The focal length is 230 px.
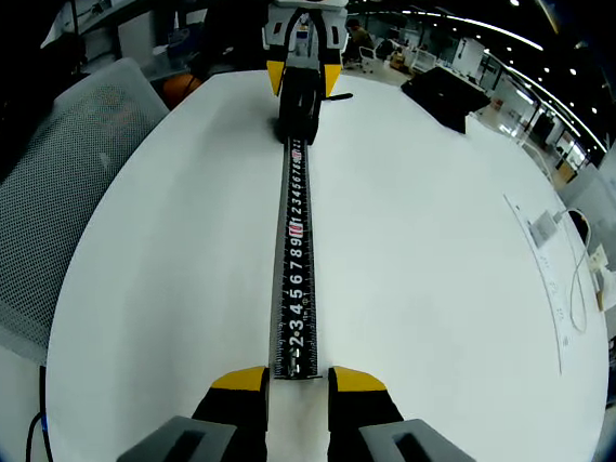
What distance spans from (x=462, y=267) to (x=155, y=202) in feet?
1.002

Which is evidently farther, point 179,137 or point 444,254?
point 179,137

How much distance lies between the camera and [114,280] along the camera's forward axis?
0.448 ft

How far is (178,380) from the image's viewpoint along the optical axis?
10.6 centimetres

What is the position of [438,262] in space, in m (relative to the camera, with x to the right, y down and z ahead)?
(0.119, 0.026, 0.183)

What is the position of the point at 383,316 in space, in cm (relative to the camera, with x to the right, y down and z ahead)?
(5.5, 6.0, 14.9)

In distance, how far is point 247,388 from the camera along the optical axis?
0.223 ft

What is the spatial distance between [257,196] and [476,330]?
0.233 metres

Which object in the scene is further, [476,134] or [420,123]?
[476,134]

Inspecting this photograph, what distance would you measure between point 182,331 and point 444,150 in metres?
0.419

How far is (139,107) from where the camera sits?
10.69 inches

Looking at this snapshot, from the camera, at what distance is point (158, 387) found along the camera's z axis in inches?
3.89

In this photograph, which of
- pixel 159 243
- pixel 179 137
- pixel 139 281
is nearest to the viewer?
pixel 139 281

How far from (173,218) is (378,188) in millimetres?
200

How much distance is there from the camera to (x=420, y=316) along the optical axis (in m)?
0.151

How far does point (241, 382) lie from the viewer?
72mm

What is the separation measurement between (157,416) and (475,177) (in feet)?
1.540

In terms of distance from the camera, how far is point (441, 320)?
0.150m

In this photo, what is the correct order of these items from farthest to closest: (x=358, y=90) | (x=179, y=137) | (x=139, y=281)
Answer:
(x=358, y=90) > (x=179, y=137) > (x=139, y=281)

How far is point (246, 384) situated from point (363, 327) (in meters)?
0.096

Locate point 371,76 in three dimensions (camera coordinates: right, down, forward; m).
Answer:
(1.056, -2.576, 3.050)

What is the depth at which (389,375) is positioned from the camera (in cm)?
12.4

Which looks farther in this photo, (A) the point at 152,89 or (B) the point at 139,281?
(A) the point at 152,89
